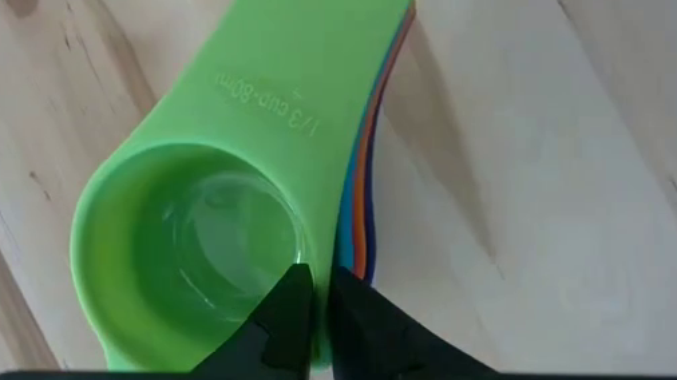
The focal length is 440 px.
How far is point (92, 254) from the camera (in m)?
0.112
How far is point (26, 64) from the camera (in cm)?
19.6
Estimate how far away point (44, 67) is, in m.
0.195
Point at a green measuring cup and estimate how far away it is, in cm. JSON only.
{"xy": [209, 202], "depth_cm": 13.1}
